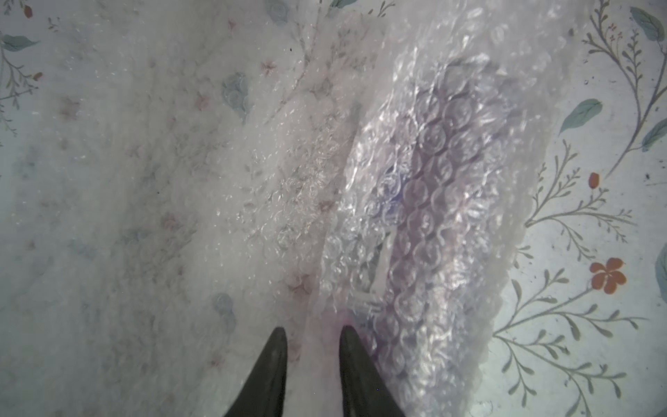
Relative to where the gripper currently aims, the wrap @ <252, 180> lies 39 mm to the left and 37 mm up.
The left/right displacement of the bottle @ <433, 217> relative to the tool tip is 47 mm to the right.
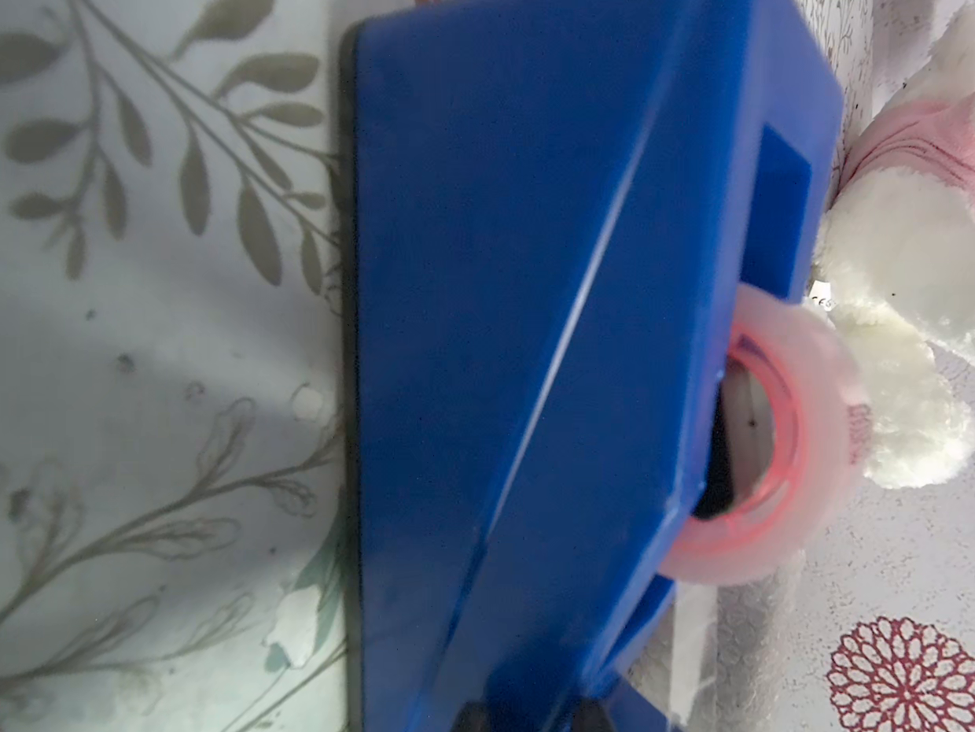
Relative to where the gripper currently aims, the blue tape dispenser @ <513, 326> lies 3 mm to the left and 66 mm up.
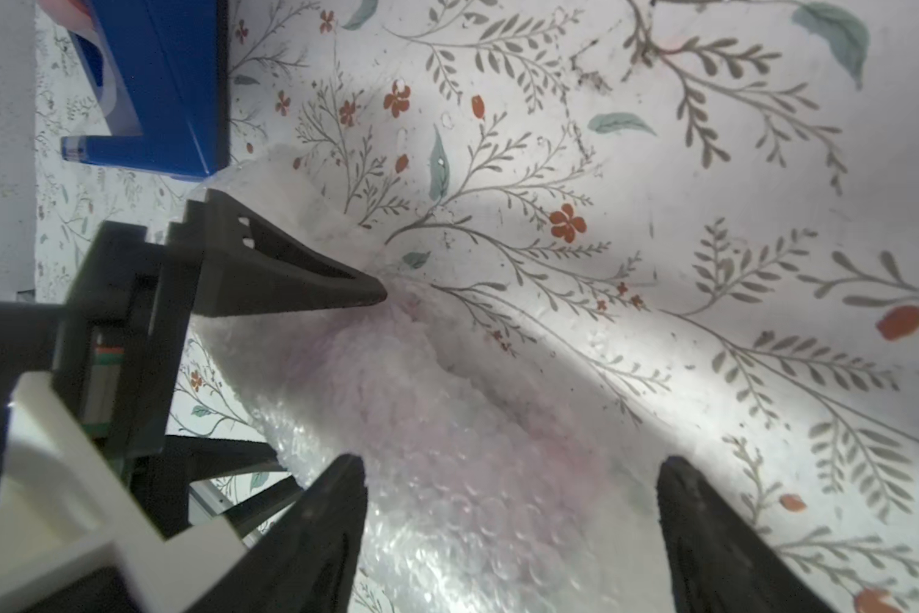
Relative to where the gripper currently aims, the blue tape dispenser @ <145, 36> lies 212 mm to the left and 85 mm up.
